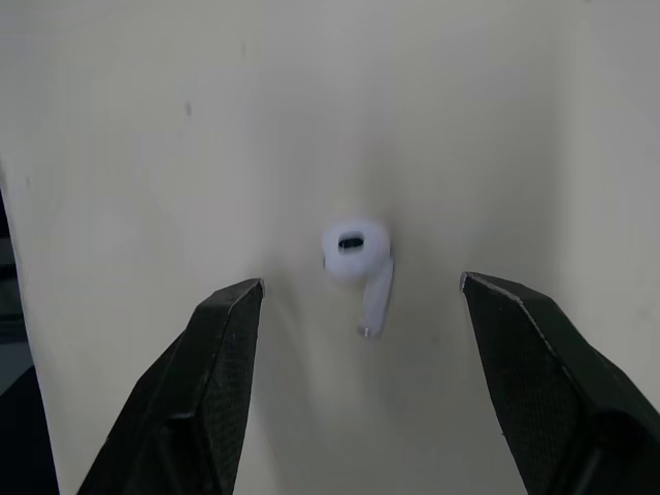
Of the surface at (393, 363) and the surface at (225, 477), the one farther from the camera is the surface at (393, 363).
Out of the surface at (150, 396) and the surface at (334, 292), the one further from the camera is the surface at (334, 292).
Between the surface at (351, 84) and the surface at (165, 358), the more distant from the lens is the surface at (351, 84).
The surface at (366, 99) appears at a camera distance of 9.9 centimeters.
